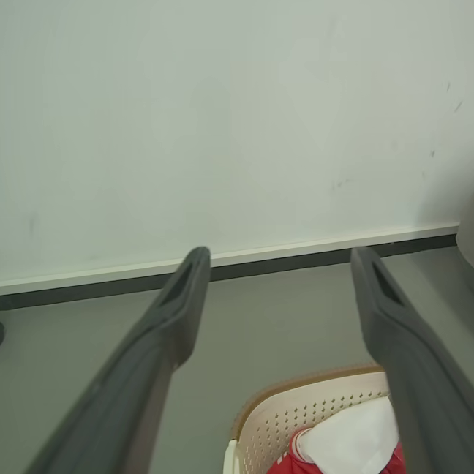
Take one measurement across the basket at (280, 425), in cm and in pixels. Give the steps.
Actual span ≈ 19.7 cm
Edge pixels: (223, 470), (358, 366)
Span in the image = sqrt((358 - 223)^2 + (470 - 366)^2) = 170 px
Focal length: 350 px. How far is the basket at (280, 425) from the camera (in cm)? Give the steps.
Depth = focal length * actual span / span in the image = 350 * 19.7 / 170 = 40.6 cm
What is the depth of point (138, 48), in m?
0.494
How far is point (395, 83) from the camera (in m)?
0.609
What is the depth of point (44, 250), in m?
0.631
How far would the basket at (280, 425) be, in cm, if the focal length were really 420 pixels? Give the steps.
Depth = focal length * actual span / span in the image = 420 * 19.7 / 170 = 48.7 cm
